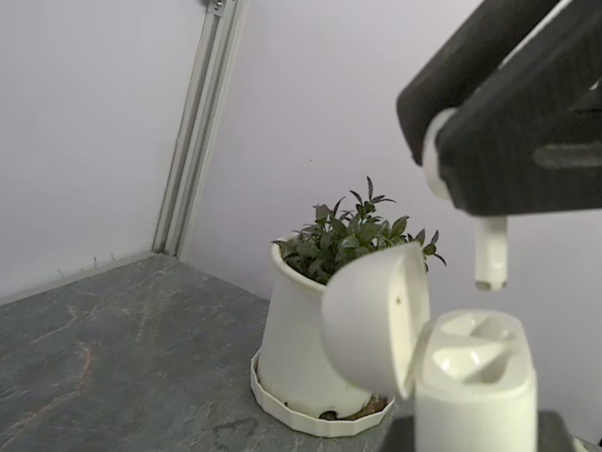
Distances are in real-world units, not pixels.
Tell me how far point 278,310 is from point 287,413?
93 mm

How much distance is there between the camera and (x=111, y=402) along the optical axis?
54.5cm

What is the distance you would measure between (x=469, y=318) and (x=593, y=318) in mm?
674

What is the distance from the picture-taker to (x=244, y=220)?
2.792 feet

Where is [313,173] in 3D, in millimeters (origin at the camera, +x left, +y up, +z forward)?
(-23, 76, 785)

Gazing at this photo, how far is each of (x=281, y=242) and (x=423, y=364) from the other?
1.607 feet

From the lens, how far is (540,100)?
0.219ft

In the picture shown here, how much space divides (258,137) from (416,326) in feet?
2.43

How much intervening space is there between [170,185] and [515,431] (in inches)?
32.59

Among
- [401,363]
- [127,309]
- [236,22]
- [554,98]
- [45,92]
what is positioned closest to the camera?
[554,98]

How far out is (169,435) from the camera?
1.692ft

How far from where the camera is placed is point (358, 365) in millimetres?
90

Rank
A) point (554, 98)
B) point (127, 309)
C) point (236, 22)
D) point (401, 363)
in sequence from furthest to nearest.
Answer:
point (236, 22), point (127, 309), point (401, 363), point (554, 98)

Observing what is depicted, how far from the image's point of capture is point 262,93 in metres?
0.80

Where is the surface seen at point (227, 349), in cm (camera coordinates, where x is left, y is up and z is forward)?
(7.4, -13.1, 64.7)

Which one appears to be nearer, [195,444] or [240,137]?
[195,444]

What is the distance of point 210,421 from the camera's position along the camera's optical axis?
1.767ft

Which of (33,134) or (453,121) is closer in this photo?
(453,121)

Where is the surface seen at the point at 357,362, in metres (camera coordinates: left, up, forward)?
(-0.010, -0.022, 0.090)

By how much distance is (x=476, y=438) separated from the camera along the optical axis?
7.2 centimetres

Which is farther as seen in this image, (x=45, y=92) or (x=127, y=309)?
(x=127, y=309)

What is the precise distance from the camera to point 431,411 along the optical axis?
7.6 cm

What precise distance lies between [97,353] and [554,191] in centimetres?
59.3
